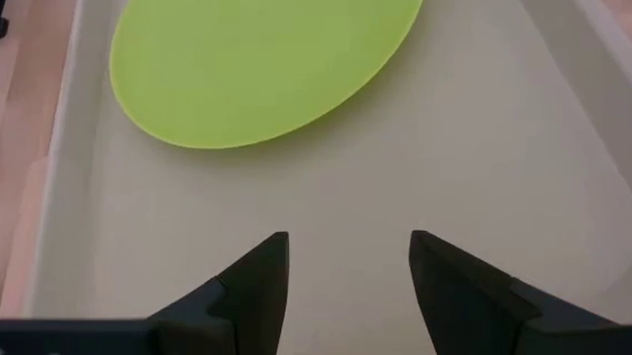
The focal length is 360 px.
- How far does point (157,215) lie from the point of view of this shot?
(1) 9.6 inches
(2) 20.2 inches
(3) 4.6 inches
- 1
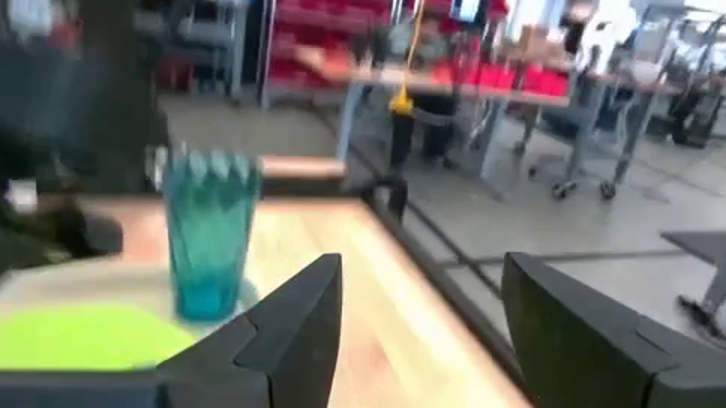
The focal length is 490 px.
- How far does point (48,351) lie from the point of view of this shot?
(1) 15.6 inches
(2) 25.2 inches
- 1
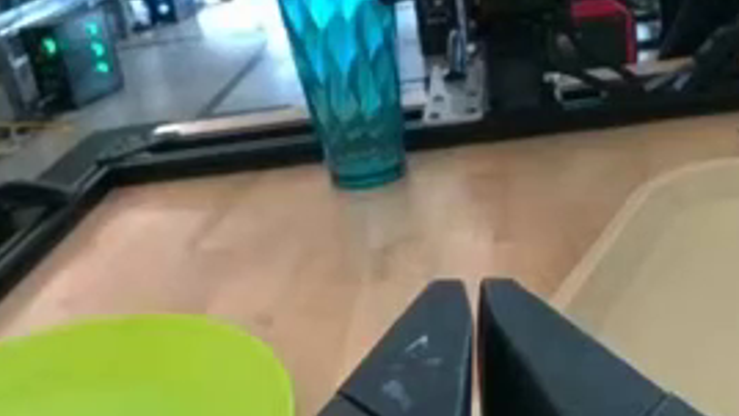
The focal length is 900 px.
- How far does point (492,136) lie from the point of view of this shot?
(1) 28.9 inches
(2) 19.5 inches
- 1
